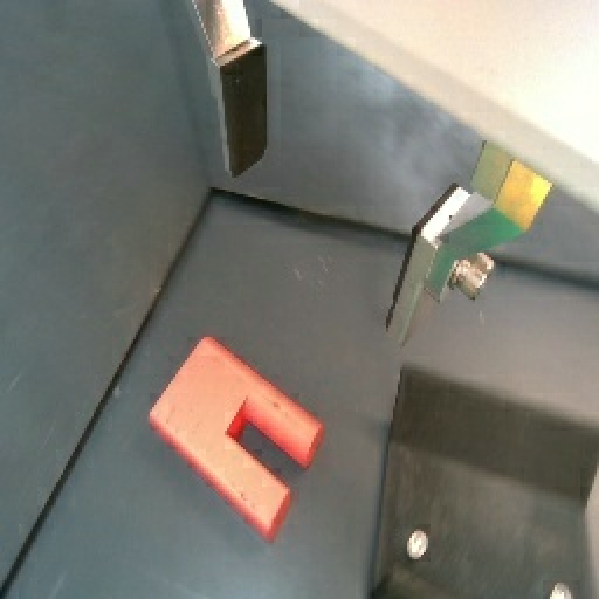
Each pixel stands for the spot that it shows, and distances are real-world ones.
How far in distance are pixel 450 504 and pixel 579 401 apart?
0.392 feet

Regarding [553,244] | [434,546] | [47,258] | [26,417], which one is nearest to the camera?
[434,546]

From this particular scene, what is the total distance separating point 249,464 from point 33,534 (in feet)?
0.48

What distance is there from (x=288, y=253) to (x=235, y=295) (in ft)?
0.19

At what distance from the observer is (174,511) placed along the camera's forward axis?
23.9cm

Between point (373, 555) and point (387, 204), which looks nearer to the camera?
point (373, 555)

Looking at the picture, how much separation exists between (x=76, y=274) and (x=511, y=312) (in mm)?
342

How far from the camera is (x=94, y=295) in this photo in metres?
0.28

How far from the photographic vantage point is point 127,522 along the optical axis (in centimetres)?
23.6

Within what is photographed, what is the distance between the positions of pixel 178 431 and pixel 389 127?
25.7cm

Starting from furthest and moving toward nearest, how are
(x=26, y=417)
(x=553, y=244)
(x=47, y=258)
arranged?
(x=553, y=244), (x=47, y=258), (x=26, y=417)

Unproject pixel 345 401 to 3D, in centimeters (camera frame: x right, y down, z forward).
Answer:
(3.8, 5.5, 26.9)

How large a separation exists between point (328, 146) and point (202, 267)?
14.4cm

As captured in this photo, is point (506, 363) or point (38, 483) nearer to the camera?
point (38, 483)

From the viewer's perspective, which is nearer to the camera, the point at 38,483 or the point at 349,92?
the point at 38,483

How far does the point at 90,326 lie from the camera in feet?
0.89

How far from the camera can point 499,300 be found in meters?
0.30

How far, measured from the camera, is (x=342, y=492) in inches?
9.41

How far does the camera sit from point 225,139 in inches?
6.94

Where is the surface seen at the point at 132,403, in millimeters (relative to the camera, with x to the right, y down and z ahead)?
(-121, 58, 276)

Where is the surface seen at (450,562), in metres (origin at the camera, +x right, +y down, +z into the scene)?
(0.092, 0.114, 0.211)

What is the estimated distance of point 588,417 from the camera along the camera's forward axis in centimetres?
25.4

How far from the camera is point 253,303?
31.4 centimetres
